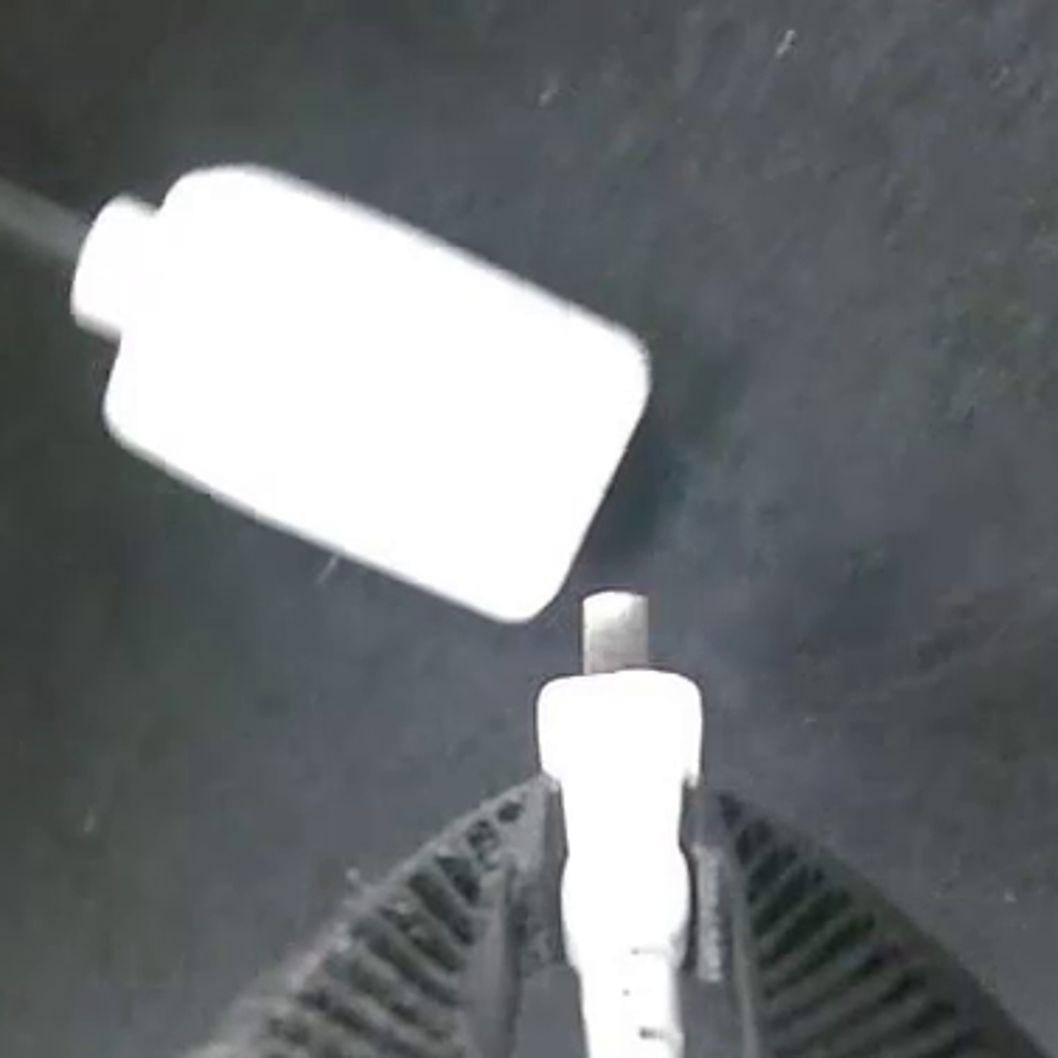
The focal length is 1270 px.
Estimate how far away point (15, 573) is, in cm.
15.3
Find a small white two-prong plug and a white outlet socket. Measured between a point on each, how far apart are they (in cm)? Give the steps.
Small white two-prong plug: pixel (621, 736), depth ≈ 12.6 cm
White outlet socket: pixel (369, 397), depth ≈ 12.6 cm
Gap across the image ≈ 4.2 cm
Depth gap = 12.6 − 12.6 = 0.0 cm
Distance = √(gap across the image² + depth gap²) = √(4.2² + 0.0²) = 4.2 cm
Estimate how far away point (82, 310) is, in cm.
13.3
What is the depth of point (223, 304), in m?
0.125
